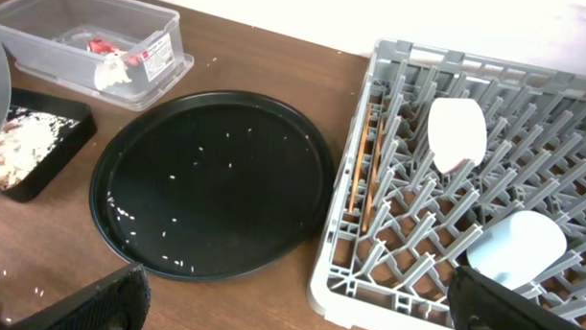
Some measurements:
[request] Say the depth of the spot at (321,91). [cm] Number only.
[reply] 64.9
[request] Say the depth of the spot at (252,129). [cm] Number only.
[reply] 56.0
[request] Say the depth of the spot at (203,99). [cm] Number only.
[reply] 59.1
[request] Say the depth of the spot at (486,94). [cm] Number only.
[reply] 59.8
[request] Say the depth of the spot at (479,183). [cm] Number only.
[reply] 48.5
